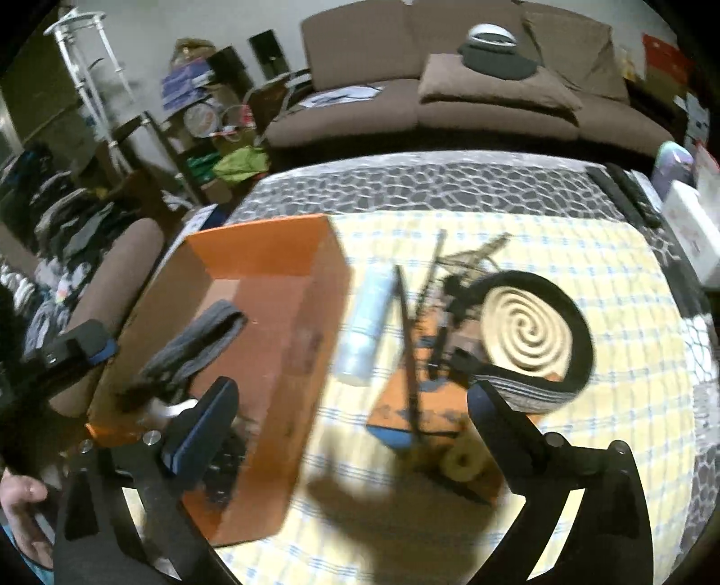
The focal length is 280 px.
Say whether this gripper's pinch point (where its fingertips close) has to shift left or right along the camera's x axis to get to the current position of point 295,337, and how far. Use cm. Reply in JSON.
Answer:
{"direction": "left", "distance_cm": 4.2}

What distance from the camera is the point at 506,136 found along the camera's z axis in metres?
0.699

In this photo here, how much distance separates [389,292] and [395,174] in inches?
10.94

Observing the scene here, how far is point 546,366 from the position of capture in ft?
0.606

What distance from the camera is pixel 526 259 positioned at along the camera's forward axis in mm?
279

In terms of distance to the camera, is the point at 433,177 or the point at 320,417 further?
the point at 433,177

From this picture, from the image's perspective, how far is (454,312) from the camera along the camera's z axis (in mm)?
205

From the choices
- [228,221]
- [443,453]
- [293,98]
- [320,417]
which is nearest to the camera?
[443,453]

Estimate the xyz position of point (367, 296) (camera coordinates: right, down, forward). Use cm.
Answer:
(1.4, -0.3, 26.8)

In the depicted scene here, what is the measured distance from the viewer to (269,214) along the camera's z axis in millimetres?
474

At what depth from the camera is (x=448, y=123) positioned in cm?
74.0

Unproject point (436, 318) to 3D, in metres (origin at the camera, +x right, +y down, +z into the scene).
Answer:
(0.075, 0.017, 0.243)

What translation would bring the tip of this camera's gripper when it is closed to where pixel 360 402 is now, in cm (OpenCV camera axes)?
(0.5, 5.6, 10.6)

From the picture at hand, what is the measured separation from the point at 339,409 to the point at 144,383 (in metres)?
0.230

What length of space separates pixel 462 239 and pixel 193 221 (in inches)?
36.83

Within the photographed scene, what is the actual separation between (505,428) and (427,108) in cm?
96.8

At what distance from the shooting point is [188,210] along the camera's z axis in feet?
3.402

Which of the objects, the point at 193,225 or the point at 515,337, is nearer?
the point at 515,337

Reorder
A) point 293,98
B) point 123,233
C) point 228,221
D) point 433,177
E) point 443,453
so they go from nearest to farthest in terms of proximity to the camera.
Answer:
point 443,453
point 433,177
point 228,221
point 123,233
point 293,98

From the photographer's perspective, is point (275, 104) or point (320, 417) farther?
point (275, 104)

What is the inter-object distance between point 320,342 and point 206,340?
16.0 cm

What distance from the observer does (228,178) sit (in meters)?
1.179

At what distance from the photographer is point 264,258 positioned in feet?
1.083

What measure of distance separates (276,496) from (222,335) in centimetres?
20.2

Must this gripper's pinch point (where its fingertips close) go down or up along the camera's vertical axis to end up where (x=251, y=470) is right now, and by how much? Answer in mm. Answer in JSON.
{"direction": "down", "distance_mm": 71}

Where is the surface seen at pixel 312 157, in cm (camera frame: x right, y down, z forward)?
(-16.1, -56.7, 99.5)

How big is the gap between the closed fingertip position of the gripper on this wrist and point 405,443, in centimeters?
11.1
